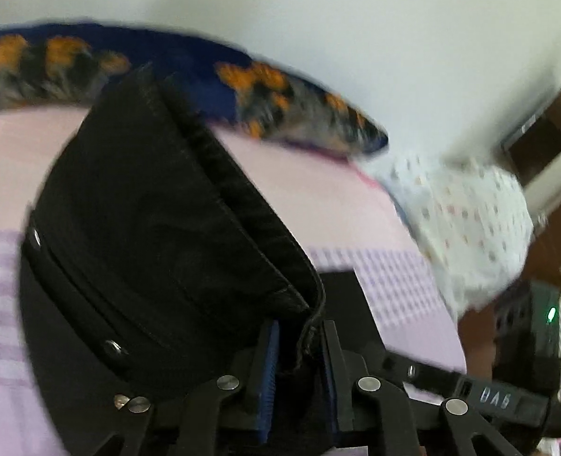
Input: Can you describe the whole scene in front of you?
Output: My black gripper is at the bottom of the view, with a dark, folded garment at its jaws. Behind it is a pale surface with lilac checked fabric, a navy cloth with an orange floral pattern along the top, and a white dotted fabric on the right. The background on the right is blurry, with brown and pale areas.
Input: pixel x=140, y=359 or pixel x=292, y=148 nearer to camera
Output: Pixel x=140, y=359 is nearer the lens.
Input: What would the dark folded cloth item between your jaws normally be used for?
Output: Wearing as clothing
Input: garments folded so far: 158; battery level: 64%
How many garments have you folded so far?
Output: 158 garments
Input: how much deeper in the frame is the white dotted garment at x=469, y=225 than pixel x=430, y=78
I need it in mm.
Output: 204 millimeters.
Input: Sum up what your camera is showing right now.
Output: A black gripper is at a dark folded garment, with patterned fabrics lying around it.
